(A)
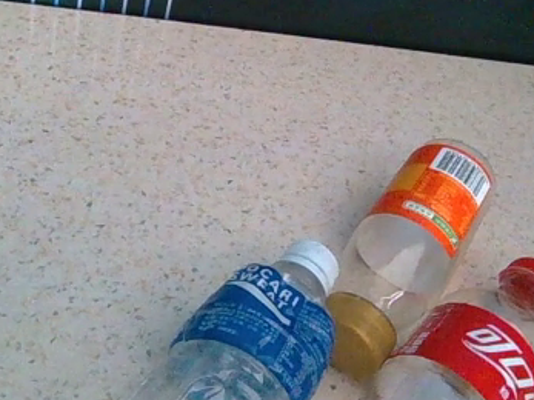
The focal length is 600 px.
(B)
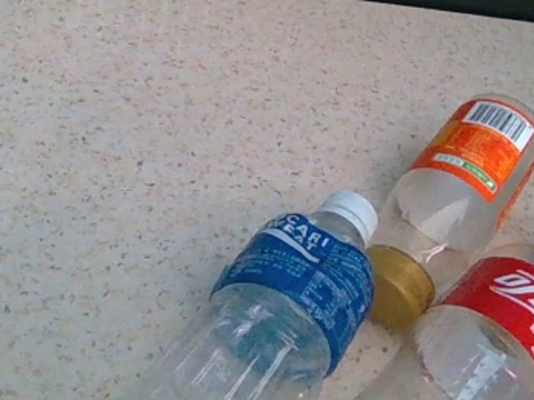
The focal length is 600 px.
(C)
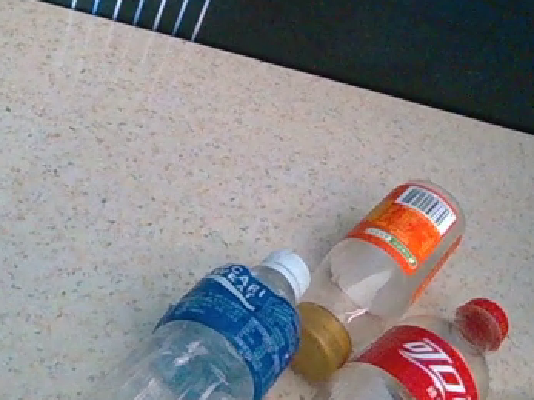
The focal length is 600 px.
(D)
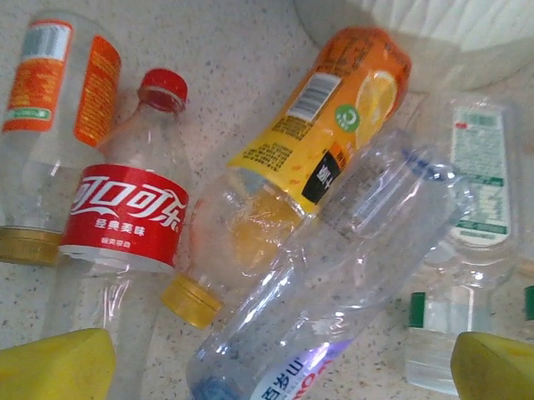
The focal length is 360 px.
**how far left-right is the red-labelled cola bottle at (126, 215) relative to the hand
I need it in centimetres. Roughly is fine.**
left by 8

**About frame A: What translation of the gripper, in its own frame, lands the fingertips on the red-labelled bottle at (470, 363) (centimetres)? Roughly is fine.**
right by 10; down by 14; forward by 12

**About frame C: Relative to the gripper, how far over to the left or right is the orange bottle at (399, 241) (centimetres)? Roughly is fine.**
right by 9

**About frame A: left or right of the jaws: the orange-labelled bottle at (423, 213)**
right

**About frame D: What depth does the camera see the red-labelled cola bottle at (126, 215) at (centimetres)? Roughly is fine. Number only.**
18

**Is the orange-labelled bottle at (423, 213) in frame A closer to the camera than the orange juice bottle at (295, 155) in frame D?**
no

